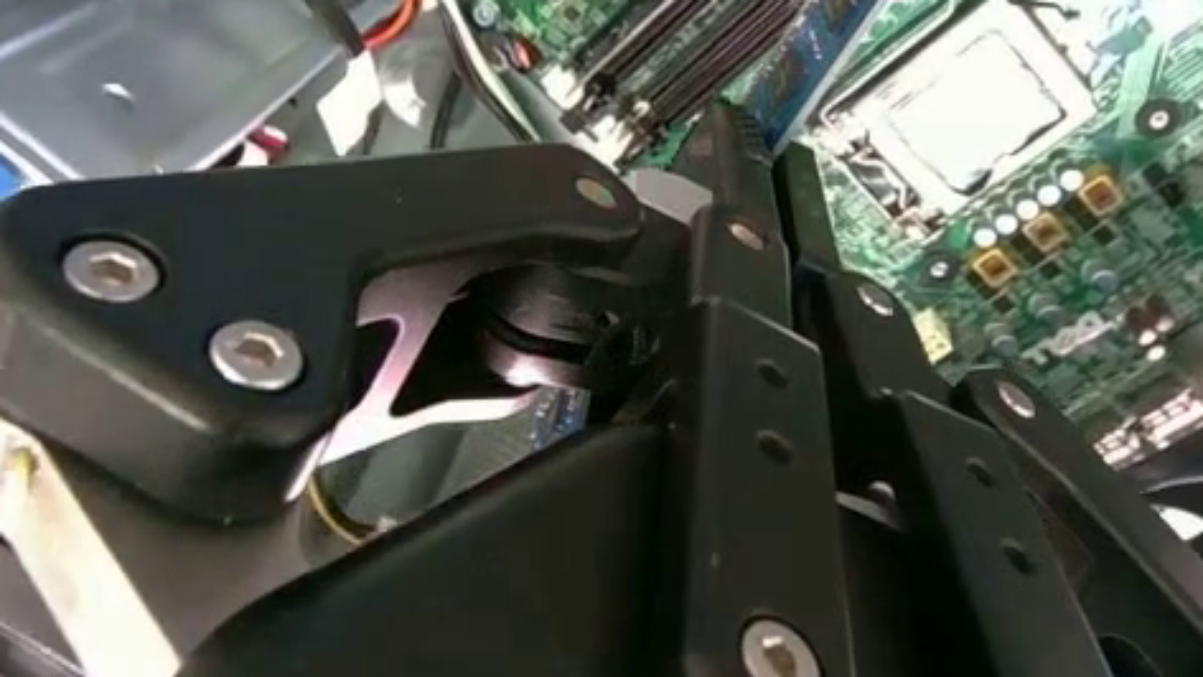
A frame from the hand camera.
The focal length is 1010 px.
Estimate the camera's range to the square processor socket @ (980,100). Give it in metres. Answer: 0.277
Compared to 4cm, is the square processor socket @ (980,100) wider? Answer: yes
